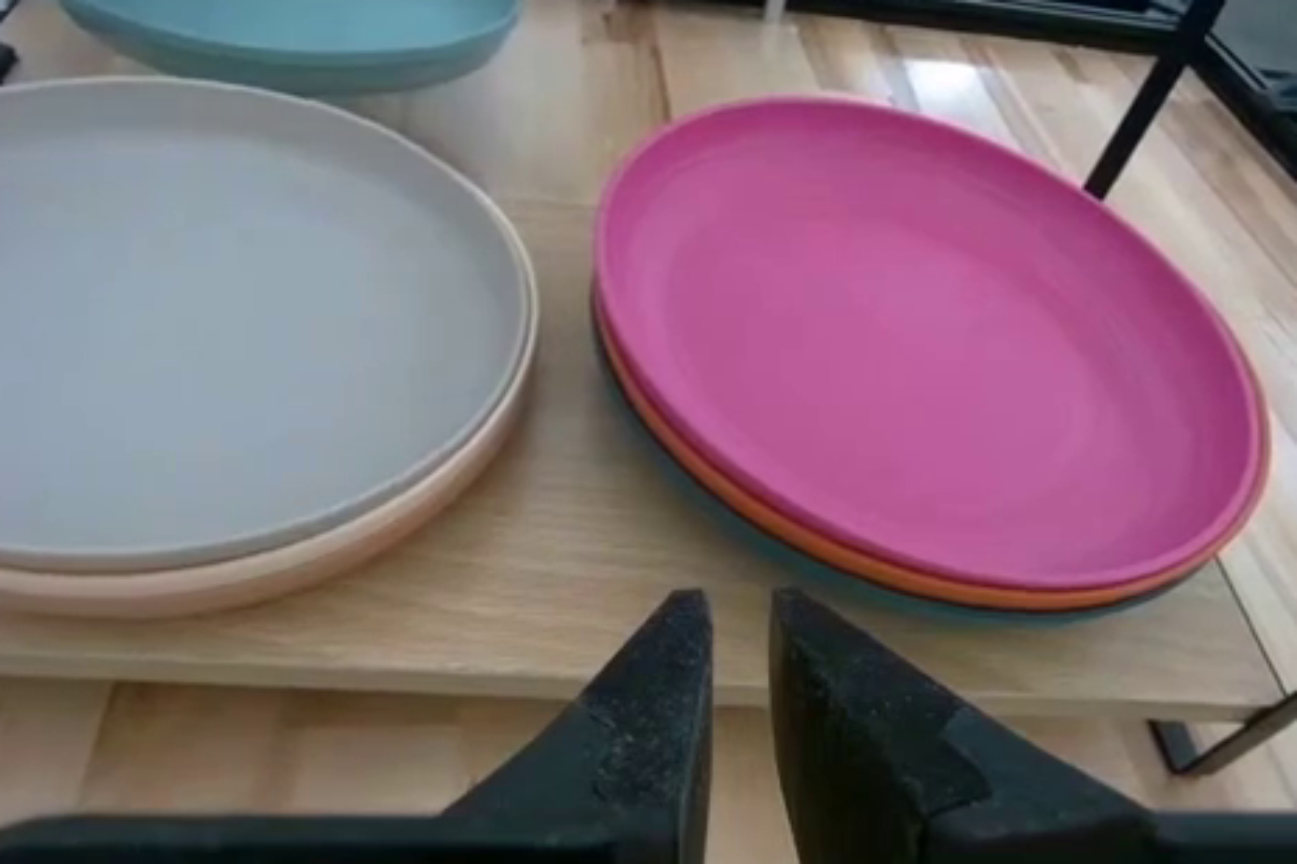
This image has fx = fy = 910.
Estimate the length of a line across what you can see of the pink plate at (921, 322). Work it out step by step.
Physical size ≈ 19.0 cm
Opposite edges: (602, 199), (1245, 520)
Size in the image = √((1245 - 602)² + (520 - 199)²) = 719 px
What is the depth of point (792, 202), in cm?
30.8
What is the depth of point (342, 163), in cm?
29.7
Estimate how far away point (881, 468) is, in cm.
25.0
